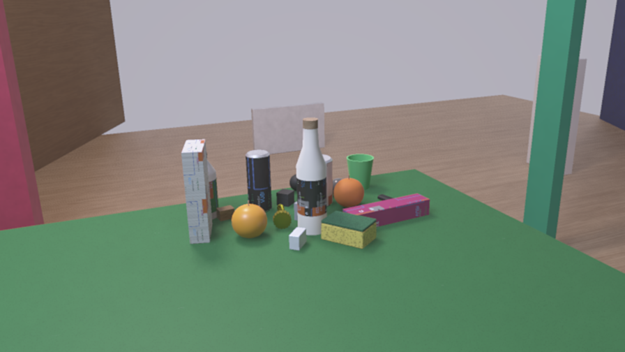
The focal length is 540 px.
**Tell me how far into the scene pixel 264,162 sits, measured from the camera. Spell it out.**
Four feet.

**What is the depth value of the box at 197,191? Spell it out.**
Three feet.

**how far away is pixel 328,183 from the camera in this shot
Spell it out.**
Four feet.

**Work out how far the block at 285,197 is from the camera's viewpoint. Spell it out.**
Four feet.

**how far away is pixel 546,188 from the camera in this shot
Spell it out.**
Eight feet.

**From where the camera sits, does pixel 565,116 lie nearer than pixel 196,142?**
No.

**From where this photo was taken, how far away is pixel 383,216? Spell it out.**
Four feet.

